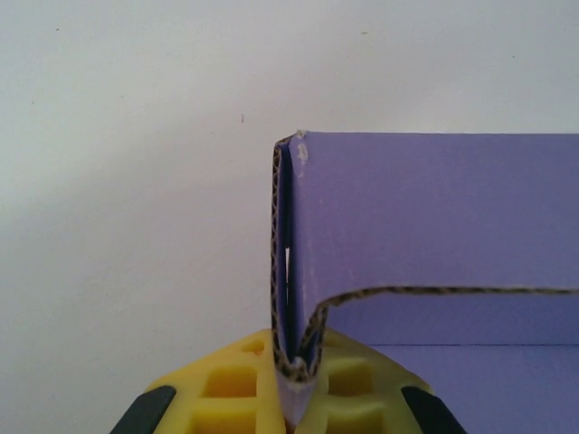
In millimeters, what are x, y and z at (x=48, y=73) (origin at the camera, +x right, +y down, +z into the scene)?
(-154, -93, 227)

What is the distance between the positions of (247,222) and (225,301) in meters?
0.042

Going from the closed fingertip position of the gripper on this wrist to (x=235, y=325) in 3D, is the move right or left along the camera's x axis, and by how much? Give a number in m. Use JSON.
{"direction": "left", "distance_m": 0.023}

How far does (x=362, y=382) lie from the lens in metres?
0.069

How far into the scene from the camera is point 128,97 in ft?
0.728

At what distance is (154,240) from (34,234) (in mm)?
53

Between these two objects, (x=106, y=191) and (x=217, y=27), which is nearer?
(x=106, y=191)

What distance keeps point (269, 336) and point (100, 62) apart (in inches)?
9.38

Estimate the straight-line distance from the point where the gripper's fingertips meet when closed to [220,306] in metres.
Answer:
0.064

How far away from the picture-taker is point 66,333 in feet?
0.446

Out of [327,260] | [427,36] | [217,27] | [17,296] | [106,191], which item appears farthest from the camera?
[427,36]

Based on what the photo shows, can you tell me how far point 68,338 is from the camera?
0.135m

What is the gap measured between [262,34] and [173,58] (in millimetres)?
78

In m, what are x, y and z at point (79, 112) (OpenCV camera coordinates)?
(-0.123, -0.062, 0.209)

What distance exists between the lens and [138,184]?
182 millimetres

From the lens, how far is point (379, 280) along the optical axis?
0.231ft

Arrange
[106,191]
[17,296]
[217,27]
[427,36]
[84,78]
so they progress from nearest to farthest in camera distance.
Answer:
[17,296], [106,191], [84,78], [217,27], [427,36]

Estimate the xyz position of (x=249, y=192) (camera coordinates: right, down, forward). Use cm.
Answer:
(-1.9, -1.3, 18.7)

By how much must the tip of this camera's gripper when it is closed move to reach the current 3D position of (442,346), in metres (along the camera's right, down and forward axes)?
(0.062, 0.018, 0.051)

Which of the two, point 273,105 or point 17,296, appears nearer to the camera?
point 17,296

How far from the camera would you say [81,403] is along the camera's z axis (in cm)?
12.3

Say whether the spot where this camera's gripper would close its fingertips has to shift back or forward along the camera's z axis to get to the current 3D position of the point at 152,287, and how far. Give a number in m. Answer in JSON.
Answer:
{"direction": "forward", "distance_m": 0.058}

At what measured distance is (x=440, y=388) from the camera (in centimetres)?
13.5

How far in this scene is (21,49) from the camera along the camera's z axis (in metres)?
0.240

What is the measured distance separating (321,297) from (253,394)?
0.080 ft

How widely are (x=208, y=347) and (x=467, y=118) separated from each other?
226 millimetres
